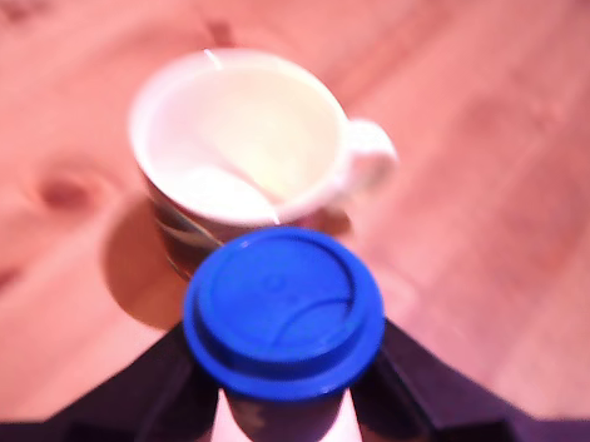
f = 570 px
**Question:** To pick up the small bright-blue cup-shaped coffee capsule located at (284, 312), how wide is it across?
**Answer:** Roughly 34 millimetres.

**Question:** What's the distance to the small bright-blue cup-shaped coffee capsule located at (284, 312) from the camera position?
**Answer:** Roughly 93 millimetres.

